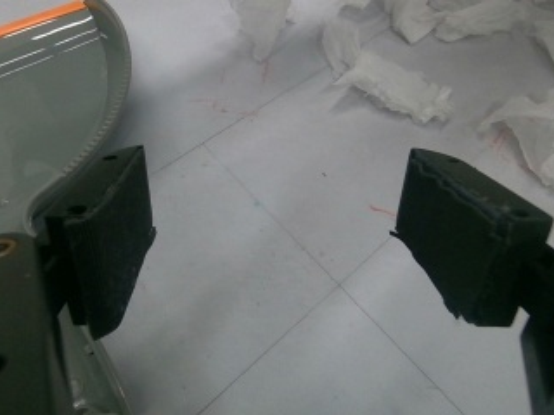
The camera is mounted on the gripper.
> Does pixel (549, 73) or pixel (319, 222) sit farther from the camera? Answer in JSON.
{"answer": "pixel (549, 73)"}
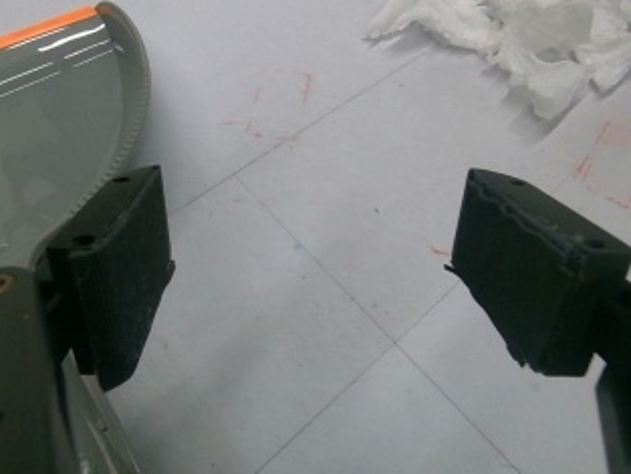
> Does pixel (49, 333) or pixel (507, 103) sit farther from the camera? Answer in JSON.
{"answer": "pixel (507, 103)"}
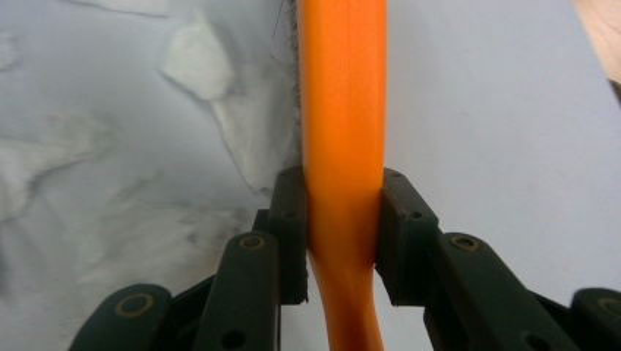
> Does pixel (451, 265) or pixel (384, 303) sit farther from the camera? Answer in JSON.
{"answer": "pixel (384, 303)"}
